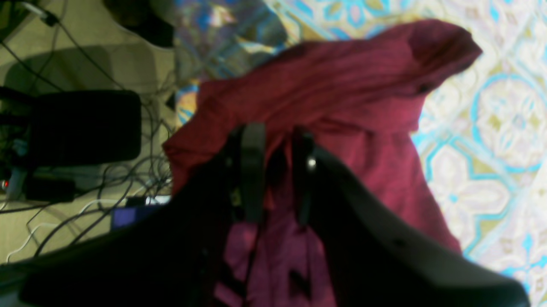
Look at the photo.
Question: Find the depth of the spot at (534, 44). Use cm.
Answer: 20 centimeters

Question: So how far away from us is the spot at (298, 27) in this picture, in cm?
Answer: 20 centimeters

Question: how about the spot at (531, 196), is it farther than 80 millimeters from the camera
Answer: yep

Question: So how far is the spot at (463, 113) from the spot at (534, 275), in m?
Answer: 0.14 meters

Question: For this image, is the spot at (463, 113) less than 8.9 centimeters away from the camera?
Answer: nope

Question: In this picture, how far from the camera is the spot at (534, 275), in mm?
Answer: 181 millimeters

